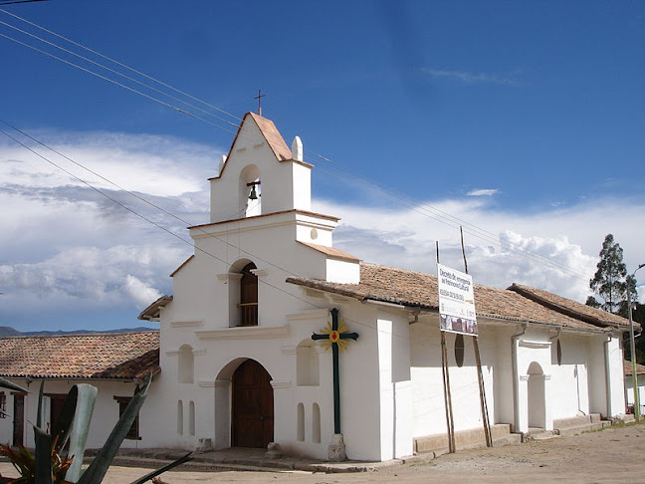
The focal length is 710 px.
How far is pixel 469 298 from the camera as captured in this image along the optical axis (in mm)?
17625

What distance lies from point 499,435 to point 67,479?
56.4 feet

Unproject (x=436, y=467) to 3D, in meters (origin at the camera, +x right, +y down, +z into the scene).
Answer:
(2.43, 4.81, 15.12)

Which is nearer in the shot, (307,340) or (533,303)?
(307,340)

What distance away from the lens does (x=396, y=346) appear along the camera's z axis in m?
16.1

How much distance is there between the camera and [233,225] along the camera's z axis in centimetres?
1831

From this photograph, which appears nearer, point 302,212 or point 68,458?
point 68,458

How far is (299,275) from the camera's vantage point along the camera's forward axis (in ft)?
55.5

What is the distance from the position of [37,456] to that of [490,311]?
17.6m

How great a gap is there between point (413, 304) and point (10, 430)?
46.4 ft

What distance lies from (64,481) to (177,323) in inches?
593

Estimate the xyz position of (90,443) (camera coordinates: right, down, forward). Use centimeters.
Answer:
(-674, 584, 2056)

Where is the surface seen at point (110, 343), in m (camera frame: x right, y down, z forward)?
(-6.81, 3.25, 22.83)

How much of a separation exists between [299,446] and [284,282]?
3.87 m

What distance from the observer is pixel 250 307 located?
18.3 meters

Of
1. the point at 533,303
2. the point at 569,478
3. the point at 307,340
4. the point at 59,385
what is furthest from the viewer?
the point at 533,303

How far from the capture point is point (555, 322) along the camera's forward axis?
2308 centimetres

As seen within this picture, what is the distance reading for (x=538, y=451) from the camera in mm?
18266

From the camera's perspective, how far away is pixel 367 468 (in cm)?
1473

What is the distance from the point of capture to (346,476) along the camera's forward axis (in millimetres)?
14234

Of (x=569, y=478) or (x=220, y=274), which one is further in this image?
(x=220, y=274)

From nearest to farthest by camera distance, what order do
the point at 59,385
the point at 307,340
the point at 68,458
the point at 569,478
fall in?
the point at 68,458
the point at 569,478
the point at 307,340
the point at 59,385

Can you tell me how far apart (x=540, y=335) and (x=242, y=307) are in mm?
9910
